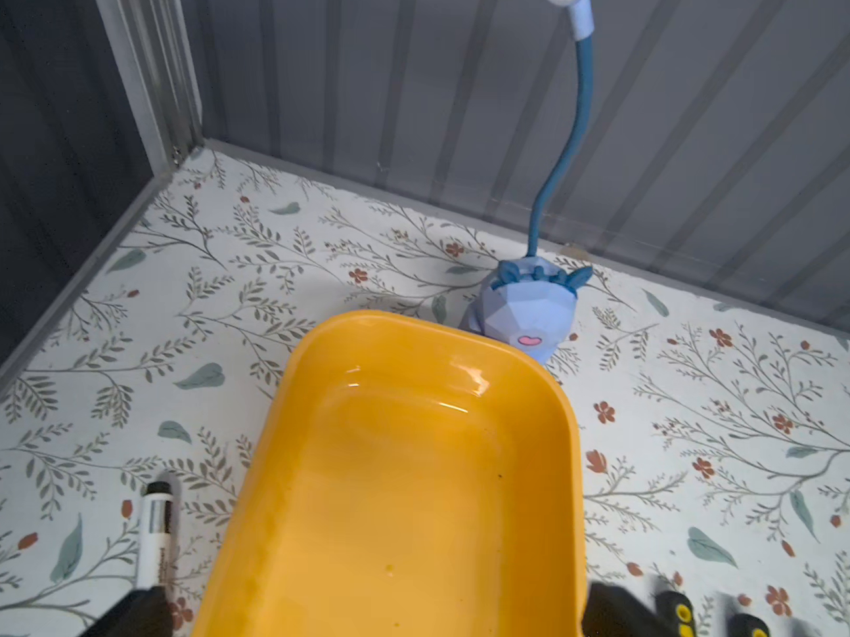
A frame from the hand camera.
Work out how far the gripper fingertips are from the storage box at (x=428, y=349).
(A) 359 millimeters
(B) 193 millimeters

B

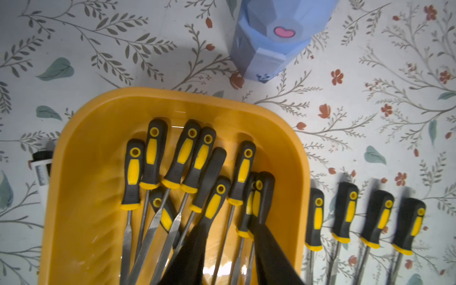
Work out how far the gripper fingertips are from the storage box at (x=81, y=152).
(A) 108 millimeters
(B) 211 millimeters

A

